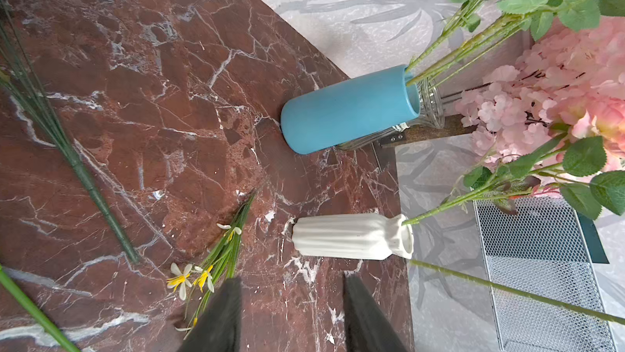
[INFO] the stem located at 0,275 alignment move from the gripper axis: Left by 0.216 metres, down by 0.081 metres
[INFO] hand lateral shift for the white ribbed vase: Right by 0.099 metres
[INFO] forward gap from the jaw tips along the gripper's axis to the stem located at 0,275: 0.068 metres
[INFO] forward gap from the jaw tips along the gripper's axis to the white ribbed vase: 0.200 metres
